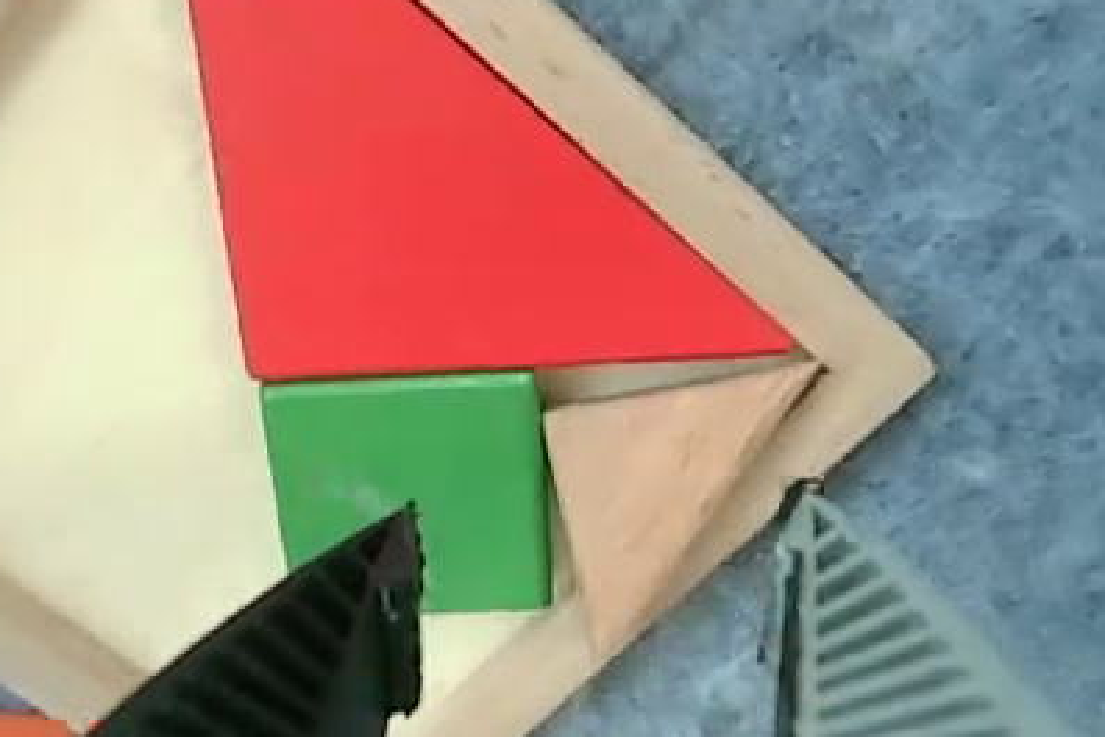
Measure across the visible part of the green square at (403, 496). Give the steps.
Actual span ≈ 3.6 cm
Endpoints: (276, 503), (548, 489)
Span in pixels = √((548 − 276)² + (503 − 489)²) = 272 px
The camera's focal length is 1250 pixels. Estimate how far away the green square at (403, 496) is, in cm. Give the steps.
Distance from the camera = focal length × actual span / span in pixels = 1250 × 3.6 / 272 = 16.5 cm
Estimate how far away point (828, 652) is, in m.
0.101
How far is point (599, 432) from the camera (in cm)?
16.0
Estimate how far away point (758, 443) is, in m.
0.159
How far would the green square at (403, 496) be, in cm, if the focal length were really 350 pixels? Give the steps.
Distance from the camera = focal length × actual span / span in pixels = 350 × 3.6 / 272 = 4.6 cm
